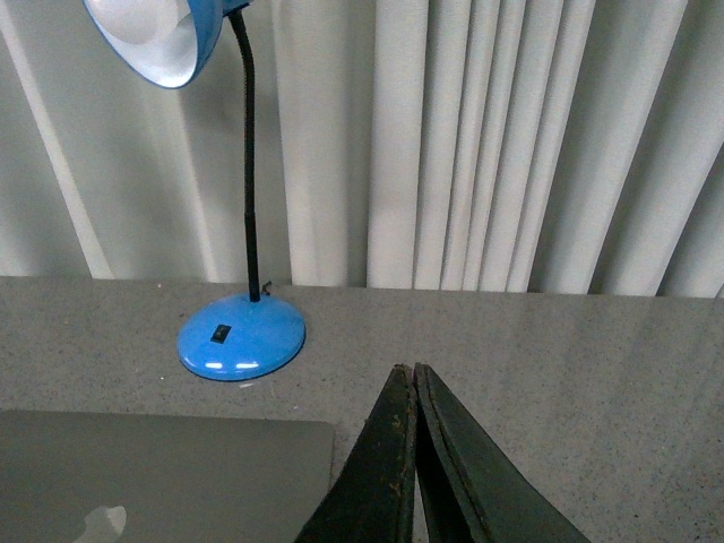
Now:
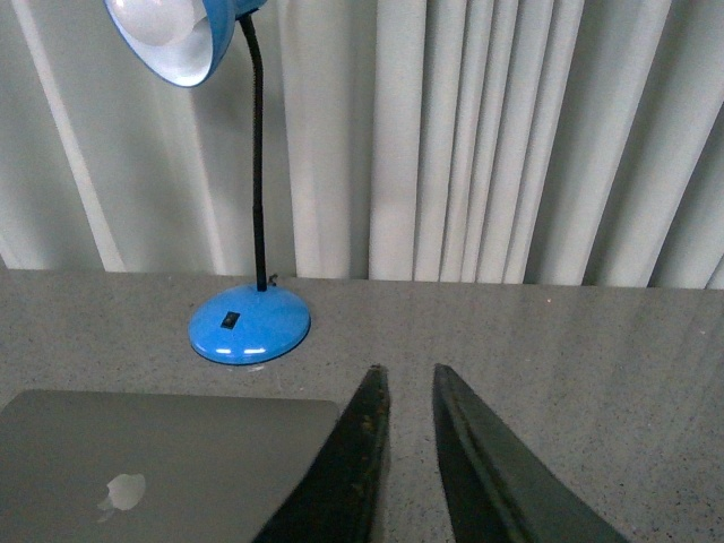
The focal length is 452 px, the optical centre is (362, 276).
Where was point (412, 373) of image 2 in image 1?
hidden
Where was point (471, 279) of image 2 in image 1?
[473, 288]
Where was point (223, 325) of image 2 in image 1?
[213, 338]
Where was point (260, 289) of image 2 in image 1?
[253, 299]
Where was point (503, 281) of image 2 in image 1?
[507, 289]
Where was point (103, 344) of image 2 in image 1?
[87, 358]
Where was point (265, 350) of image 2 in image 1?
[257, 364]
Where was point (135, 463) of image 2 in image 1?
[116, 492]
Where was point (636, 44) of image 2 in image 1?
[650, 44]
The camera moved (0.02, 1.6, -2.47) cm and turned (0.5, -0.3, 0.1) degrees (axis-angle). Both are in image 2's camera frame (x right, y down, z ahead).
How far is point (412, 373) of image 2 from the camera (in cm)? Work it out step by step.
Match in image 1: hidden, so can't triangulate
Depth ≈ 46.7 cm
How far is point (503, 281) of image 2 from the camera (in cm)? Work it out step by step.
Match in image 1: (507, 289)
Lens distortion: small
Without the rotation = (507, 289) rotated by (-0.5, 0.3, -0.1) degrees = (510, 293)
Parallax in y = 293 − 281 = 12 px
Pixels from centre = 293 − 276 = 17 px
Depth = (focal length × move down − pixels from centre × move ahead) ÷ parallax = (452 × 1.6 − 17 × (-2.47)) ÷ 12 = (723.2 − (-41.99)) ÷ 12 = 765.19 ÷ 12 = 63.8 cm
